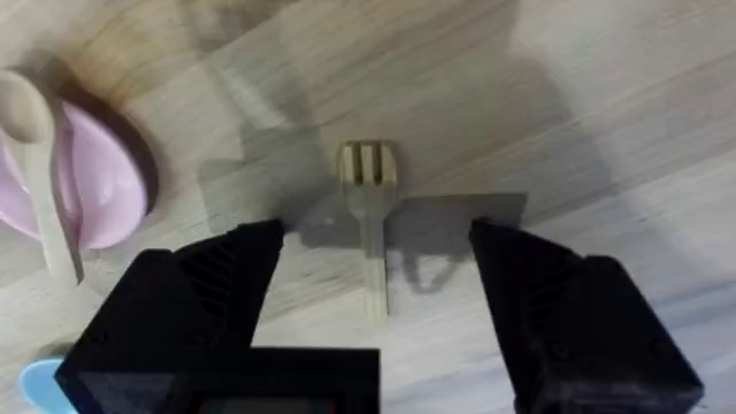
Report the depth value at the spot at x=672, y=267.
a) 218 millimetres b) 151 millimetres c) 105 millimetres
a

Estimate the distance that separates the spot at x=13, y=79 and the spot at x=360, y=223.
a) 27 millimetres b) 48 millimetres c) 83 millimetres d) 143 millimetres
d

I want to know how far the spot at x=360, y=223 is from the camera.
a) 198 millimetres b) 68 millimetres c) 116 millimetres
a

Work out how far the spot at x=415, y=24 is from the camera's viewpoint.
a) 92 millimetres b) 150 millimetres c) 56 millimetres
b

Depth to the spot at x=289, y=276, please.
a) 223 millimetres b) 143 millimetres
a

Along the viewing direction, how far away is the spot at x=696, y=125?
a) 31 millimetres b) 172 millimetres c) 98 millimetres d) 55 millimetres
b

